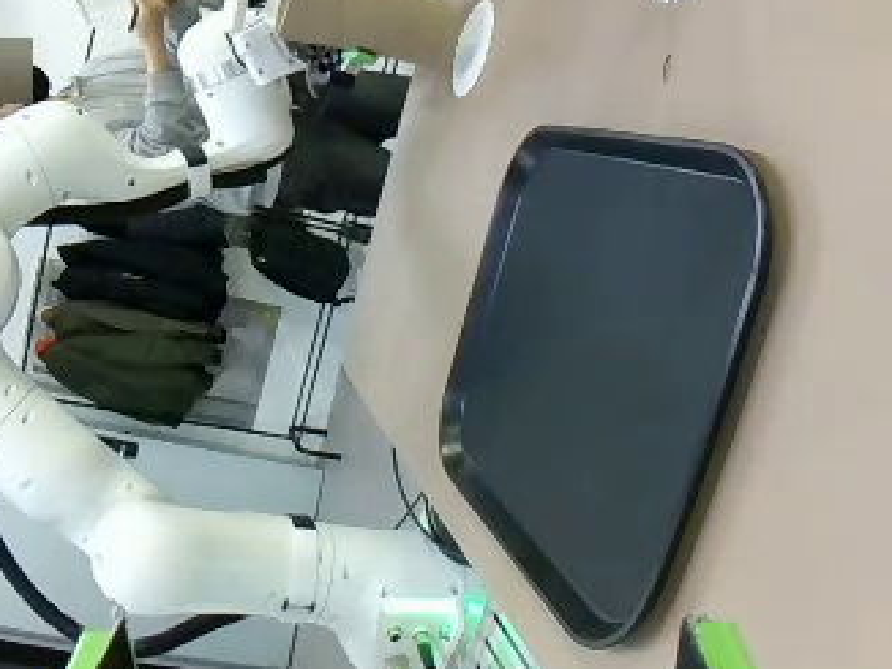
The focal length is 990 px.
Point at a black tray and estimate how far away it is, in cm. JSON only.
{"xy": [628, 244], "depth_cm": 55.8}
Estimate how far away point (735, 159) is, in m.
0.443
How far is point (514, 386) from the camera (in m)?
0.674
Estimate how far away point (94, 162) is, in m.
1.063
